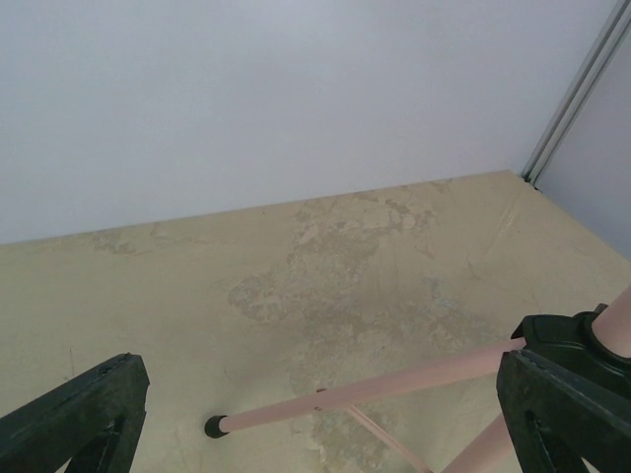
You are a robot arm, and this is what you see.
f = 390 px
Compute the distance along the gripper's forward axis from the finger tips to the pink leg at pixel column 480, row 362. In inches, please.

2.9 in

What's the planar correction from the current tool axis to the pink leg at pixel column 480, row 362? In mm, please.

79 mm right; 65 mm down

